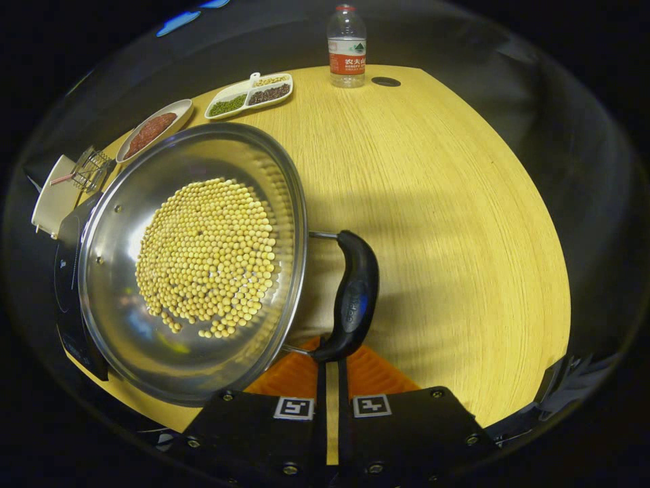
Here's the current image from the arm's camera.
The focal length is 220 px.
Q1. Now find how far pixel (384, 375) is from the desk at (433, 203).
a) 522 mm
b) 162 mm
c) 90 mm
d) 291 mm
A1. b

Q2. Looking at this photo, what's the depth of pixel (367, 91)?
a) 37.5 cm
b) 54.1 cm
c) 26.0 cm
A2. c

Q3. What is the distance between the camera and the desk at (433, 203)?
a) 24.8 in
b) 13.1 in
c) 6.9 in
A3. c

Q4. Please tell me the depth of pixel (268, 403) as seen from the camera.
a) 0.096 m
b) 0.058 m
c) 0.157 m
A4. b

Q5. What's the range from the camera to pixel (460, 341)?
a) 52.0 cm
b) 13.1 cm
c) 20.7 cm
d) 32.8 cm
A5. b

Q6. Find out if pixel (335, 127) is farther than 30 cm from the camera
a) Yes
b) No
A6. b

